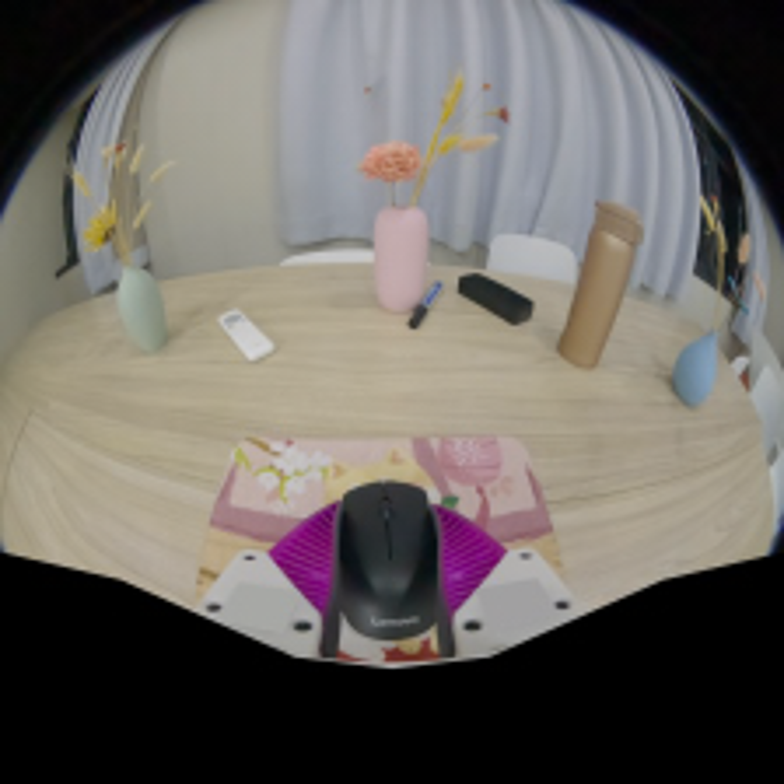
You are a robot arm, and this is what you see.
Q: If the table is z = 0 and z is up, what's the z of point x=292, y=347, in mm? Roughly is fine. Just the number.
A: 0
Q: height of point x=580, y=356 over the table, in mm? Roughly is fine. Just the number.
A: 17
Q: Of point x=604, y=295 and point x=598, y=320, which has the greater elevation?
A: point x=604, y=295
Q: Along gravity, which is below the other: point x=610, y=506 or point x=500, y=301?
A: point x=610, y=506
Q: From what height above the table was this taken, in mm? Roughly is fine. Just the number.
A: 207
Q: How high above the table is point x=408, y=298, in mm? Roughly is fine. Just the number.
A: 27
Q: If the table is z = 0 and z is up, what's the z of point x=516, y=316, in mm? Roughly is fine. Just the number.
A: 16
